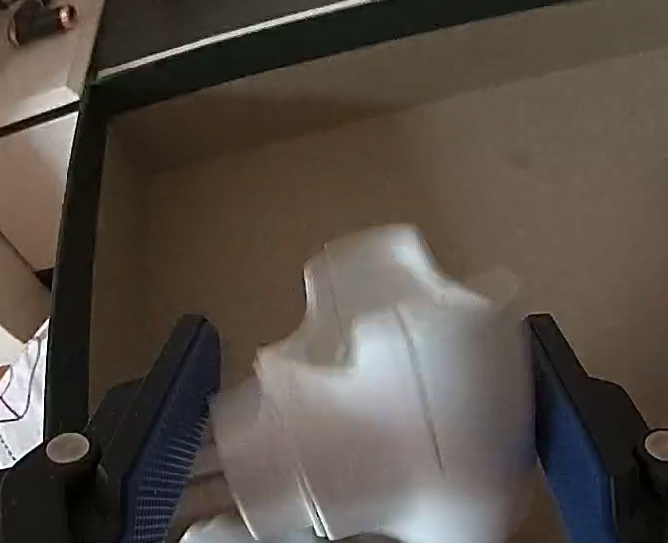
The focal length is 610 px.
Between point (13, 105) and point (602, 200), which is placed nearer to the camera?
point (602, 200)

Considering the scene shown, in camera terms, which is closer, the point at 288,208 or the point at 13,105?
the point at 288,208

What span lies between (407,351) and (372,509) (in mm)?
27

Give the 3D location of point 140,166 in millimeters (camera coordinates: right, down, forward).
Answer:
(-77, -40, 231)

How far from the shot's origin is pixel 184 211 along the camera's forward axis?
0.761ft

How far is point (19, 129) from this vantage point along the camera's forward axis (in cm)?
80.3

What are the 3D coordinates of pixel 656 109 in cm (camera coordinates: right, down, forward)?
(13.3, -6.3, 22.1)

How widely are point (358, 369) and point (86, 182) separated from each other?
0.444 ft

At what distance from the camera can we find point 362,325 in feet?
0.332

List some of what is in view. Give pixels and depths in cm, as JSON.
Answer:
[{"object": "grey tray", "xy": [574, 151], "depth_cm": 21.8}]

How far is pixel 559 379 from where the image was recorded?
9.4 cm

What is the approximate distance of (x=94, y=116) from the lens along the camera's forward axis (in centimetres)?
20.7

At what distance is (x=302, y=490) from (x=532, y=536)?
8.9 centimetres

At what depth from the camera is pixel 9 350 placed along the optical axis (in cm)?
101.4

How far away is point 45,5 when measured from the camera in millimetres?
918

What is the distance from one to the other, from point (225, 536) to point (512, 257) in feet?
0.441

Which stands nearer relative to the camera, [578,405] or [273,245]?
[578,405]

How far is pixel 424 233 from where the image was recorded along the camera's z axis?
0.211m
